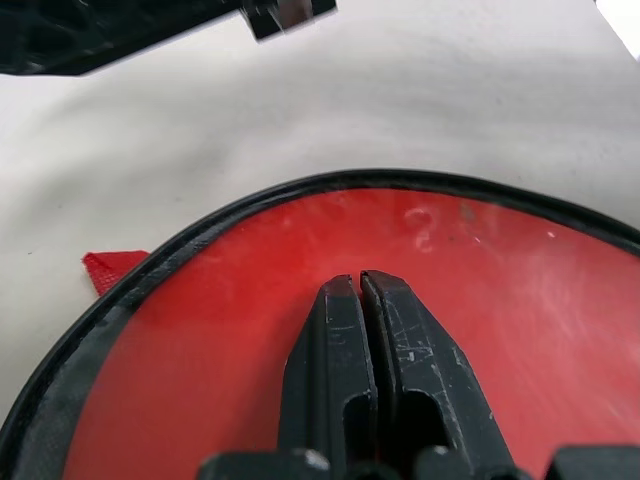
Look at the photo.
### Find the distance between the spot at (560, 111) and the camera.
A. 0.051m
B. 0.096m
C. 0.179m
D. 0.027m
C. 0.179m

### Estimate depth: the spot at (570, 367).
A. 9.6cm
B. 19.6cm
A. 9.6cm

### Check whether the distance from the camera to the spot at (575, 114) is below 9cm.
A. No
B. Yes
A. No

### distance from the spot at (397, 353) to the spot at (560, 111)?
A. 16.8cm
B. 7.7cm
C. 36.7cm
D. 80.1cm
A. 16.8cm

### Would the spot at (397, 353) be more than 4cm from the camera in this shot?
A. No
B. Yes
B. Yes

